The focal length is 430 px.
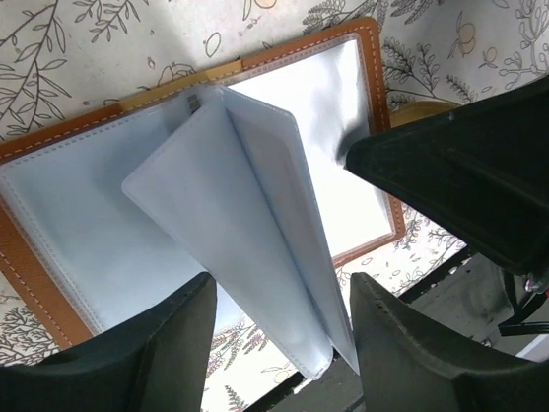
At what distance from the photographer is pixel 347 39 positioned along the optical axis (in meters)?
0.161

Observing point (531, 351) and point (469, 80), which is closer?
point (469, 80)

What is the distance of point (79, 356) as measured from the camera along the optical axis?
0.073m

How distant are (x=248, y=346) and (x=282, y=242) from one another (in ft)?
0.245

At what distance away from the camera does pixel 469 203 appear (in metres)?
0.153

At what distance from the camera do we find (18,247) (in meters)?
0.146

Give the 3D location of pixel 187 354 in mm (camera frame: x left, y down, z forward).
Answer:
(21, 36, 101)

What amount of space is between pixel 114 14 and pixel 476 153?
5.10 inches

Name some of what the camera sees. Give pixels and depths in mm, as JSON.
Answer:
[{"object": "card holder", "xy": [68, 208], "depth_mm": 150}]

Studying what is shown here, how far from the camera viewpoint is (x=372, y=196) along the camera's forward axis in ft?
0.631

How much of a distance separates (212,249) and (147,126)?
0.048 m

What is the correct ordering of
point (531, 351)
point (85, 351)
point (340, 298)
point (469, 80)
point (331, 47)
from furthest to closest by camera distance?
1. point (531, 351)
2. point (469, 80)
3. point (331, 47)
4. point (340, 298)
5. point (85, 351)

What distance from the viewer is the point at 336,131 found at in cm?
17.5

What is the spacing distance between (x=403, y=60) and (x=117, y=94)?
0.387 ft

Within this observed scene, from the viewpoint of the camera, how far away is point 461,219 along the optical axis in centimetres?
15.5

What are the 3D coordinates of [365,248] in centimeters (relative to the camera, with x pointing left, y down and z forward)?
(-4.4, 2.1, 20.1)

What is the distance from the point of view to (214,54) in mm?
152

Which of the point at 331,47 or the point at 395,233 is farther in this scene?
the point at 395,233
